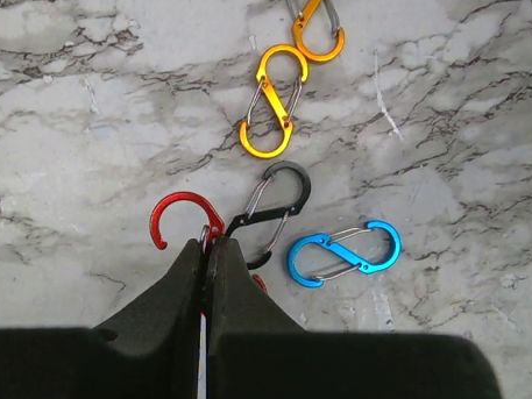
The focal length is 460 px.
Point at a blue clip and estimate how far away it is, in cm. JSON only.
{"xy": [327, 241], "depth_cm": 19.8}
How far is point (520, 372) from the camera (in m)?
0.211
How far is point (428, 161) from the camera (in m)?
0.209
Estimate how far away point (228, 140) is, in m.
0.200
